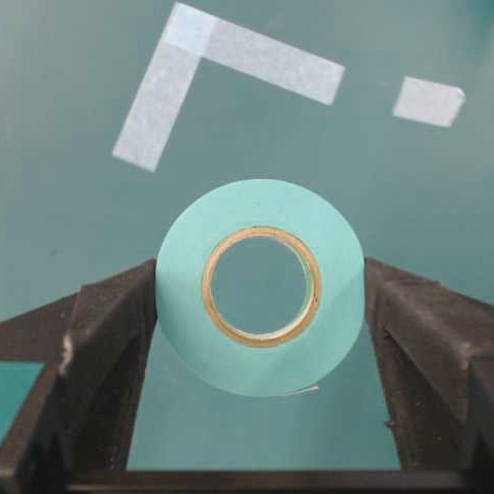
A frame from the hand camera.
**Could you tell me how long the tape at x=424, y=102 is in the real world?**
27 mm

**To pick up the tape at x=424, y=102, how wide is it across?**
18 mm

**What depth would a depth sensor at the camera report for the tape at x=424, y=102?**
283 mm

